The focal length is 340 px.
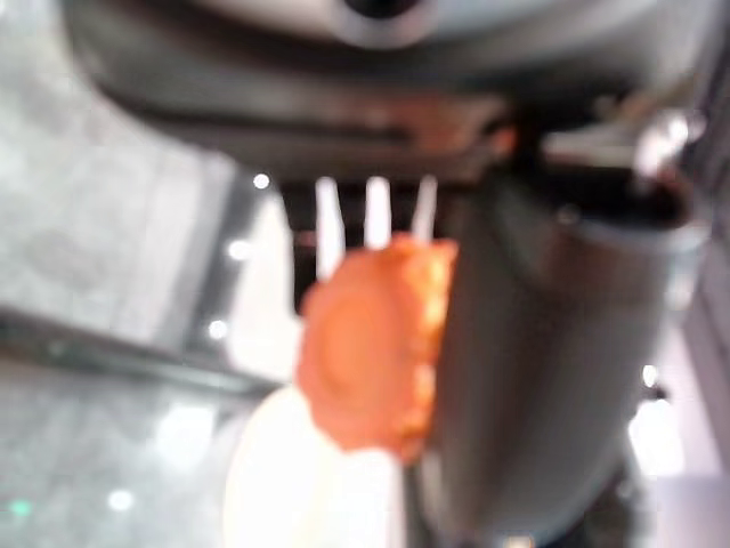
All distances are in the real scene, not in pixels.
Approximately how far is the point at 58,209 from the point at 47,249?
0.059 meters

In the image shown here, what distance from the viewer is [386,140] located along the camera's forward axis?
0.057 m

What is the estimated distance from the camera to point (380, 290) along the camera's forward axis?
12.1 centimetres

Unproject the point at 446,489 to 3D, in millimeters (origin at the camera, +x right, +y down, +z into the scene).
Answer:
(15, 46, 79)

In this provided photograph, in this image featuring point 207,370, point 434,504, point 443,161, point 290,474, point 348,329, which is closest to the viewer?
point 443,161

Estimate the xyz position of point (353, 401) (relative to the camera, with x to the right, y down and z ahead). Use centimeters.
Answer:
(-1.0, 4.1, 12.4)

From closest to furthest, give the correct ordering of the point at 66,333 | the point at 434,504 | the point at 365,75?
the point at 365,75 < the point at 434,504 < the point at 66,333

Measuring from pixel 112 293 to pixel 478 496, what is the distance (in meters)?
0.642

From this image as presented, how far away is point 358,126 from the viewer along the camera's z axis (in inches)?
2.03

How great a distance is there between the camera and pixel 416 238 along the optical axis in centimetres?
14.6

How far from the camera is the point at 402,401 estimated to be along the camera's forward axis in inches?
4.43

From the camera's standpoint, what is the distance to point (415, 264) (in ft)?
0.404

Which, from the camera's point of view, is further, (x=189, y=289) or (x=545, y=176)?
(x=189, y=289)

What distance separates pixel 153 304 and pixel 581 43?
0.693m

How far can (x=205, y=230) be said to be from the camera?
699mm

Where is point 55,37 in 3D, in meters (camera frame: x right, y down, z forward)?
(-0.472, -0.363, 0.483)

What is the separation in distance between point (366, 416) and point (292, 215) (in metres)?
0.080

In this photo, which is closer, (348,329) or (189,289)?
(348,329)

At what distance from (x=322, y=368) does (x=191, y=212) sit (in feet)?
2.197

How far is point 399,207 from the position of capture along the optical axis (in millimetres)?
140

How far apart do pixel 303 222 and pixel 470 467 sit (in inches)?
4.07

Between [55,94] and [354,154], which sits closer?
[354,154]

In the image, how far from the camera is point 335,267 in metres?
0.137
